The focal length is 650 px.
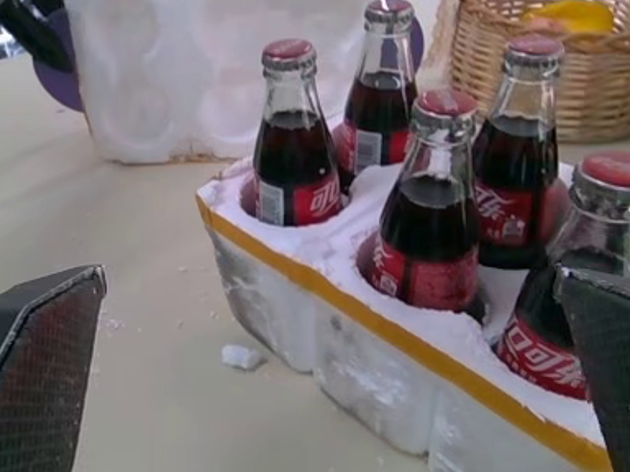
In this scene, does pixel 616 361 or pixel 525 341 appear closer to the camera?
pixel 616 361

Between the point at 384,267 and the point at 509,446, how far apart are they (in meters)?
0.093

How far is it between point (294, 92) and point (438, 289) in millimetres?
119

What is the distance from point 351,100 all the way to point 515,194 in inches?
4.55

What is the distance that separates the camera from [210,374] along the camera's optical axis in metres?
0.400

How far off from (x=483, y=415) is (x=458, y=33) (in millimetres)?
459

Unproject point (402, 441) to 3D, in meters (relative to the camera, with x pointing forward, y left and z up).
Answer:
(0.334, -0.044, -0.104)

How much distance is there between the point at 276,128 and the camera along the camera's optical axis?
1.096 ft

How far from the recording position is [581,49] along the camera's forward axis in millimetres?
558

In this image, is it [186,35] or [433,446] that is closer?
[433,446]

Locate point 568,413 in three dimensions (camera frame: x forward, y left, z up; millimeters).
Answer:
(252, -94, -66)

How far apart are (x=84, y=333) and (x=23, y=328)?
2.0 centimetres

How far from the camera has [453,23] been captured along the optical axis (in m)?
0.651

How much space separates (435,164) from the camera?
28.2 centimetres

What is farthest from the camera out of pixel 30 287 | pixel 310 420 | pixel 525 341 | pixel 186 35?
pixel 186 35

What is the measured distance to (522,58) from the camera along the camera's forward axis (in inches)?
12.28

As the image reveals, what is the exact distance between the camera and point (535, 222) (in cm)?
34.5

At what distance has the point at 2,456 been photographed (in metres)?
0.061

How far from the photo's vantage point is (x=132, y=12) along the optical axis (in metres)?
0.491

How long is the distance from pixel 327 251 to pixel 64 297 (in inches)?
9.78

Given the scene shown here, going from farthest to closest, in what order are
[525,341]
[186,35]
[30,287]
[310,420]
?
[186,35], [310,420], [525,341], [30,287]

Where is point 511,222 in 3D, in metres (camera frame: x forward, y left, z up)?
(0.343, -0.099, 0.007)

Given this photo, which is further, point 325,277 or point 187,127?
point 187,127
